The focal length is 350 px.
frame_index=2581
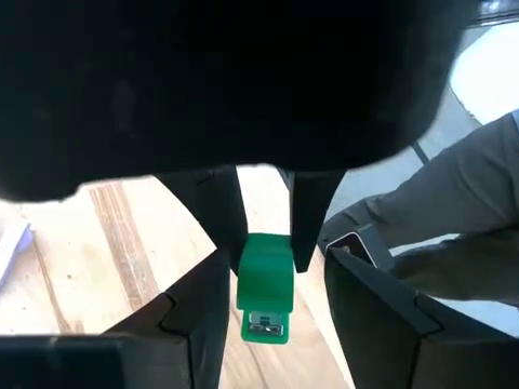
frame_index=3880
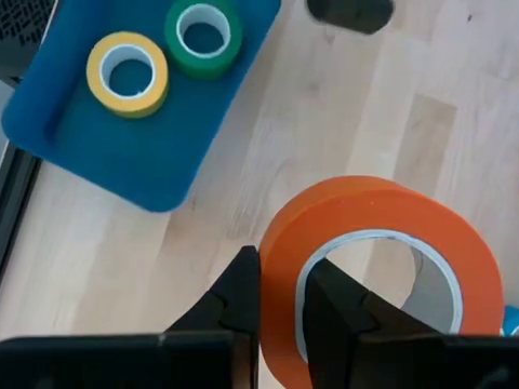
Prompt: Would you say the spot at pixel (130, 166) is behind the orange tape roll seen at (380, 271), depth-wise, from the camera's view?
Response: no

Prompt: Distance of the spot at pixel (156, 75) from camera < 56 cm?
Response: yes

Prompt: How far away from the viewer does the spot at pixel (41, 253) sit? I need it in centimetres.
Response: 27.4 cm

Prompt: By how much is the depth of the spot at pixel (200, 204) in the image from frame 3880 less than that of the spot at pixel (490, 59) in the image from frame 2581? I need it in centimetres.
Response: 115.1 cm

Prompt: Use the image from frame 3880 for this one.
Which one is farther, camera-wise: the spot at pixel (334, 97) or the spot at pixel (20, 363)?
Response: the spot at pixel (334, 97)

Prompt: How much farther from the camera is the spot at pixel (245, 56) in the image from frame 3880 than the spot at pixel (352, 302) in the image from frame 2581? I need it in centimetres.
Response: 21.5 cm

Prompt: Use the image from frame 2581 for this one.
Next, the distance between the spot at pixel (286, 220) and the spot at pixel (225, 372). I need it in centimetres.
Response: 14.5 cm

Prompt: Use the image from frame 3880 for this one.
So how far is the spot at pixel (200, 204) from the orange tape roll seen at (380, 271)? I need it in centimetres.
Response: 18.2 cm

